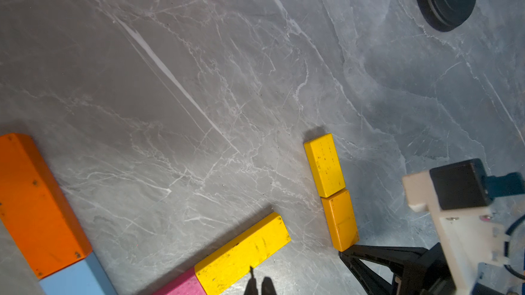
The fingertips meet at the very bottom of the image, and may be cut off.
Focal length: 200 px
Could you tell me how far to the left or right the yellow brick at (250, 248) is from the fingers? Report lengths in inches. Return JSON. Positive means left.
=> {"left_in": 0.4}
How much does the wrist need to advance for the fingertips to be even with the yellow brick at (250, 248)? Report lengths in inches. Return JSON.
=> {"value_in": 3.1}
